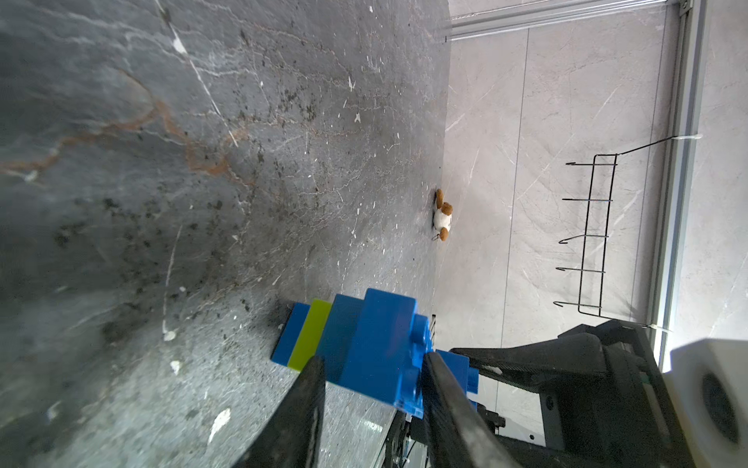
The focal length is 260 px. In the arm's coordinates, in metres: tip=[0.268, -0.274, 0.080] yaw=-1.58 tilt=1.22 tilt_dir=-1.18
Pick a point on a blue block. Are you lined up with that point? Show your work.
Blue block: pixel (281, 355)
Where the gripper would land if it went straight down: (237, 337)
Gap right in the image ≈ 0.022 m
Gap up in the image ≈ -0.019 m
Image right, in the arm's axes = (cos(yaw), sin(yaw)) = (cos(-1.58), sin(-1.58)) = (-0.009, -1.000)
Image up, in the arm's axes = (-sin(yaw), cos(yaw)) = (1.000, -0.009)
Move = gap right × image right + gap up × image up = 0.022 × (-0.009, -1.000) + (-0.019) × (1.000, -0.009) = (-0.019, -0.022) m
New position = tip + move = (0.268, -0.274) + (-0.019, -0.022) = (0.249, -0.296) m
Length of the move = √((-0.019)² + (-0.022)²) = 0.029 m
Lined up (within 0.02 m)? 0.029 ≥ 0.02, so no
